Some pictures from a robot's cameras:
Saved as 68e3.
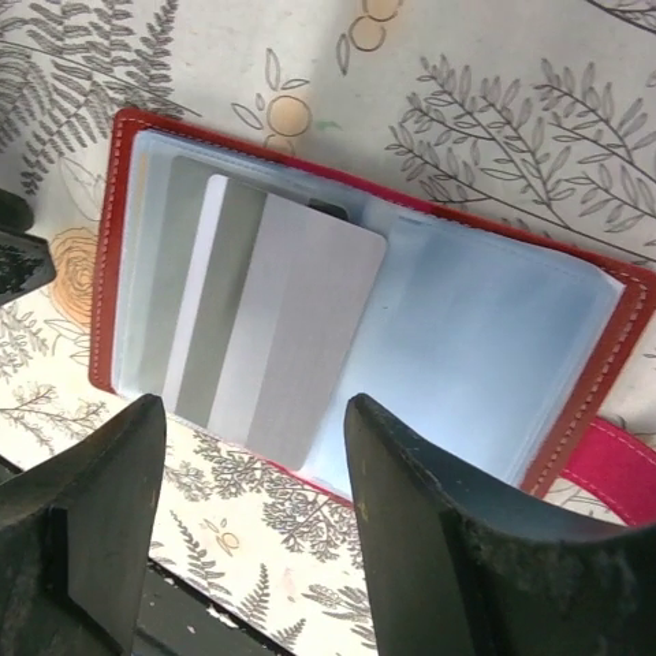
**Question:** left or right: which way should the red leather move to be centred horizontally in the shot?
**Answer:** left

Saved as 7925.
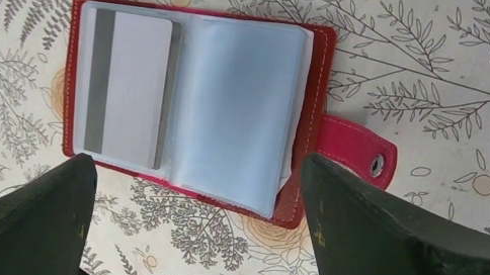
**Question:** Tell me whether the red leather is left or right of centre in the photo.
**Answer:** right

